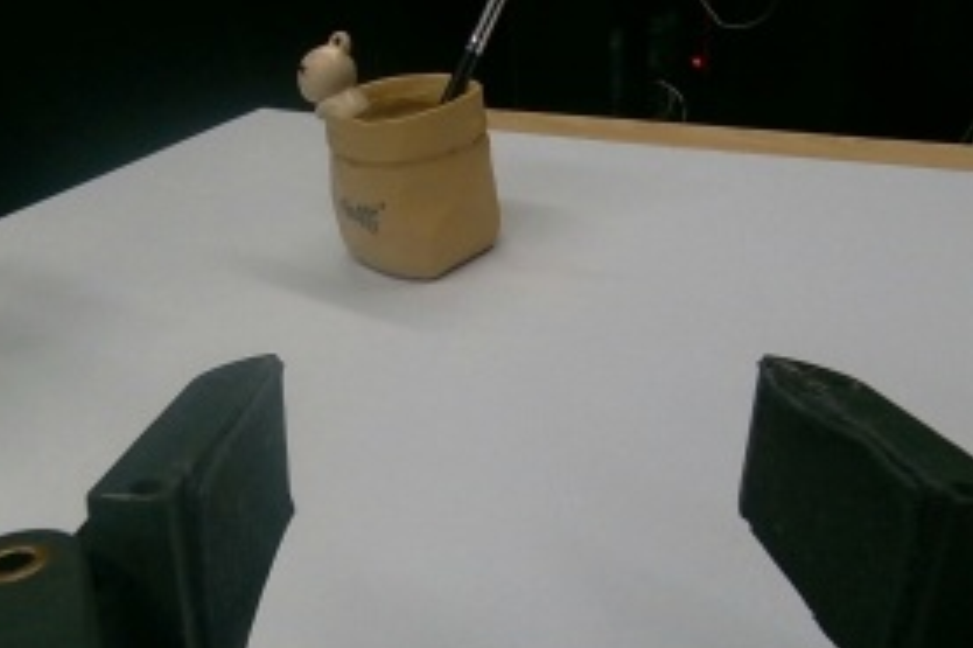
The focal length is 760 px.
> How far from the camera would you say the tan pot @ 411,155 is?
12.7 inches
> To pick up the tan pot @ 411,155, how wide is it across?
2.9 inches
> What's the distance from my viewpoint to the pen @ 463,71?
13.5 inches
> Now find how far the tan pot @ 411,155 is from the pen @ 463,71.
2.1 inches
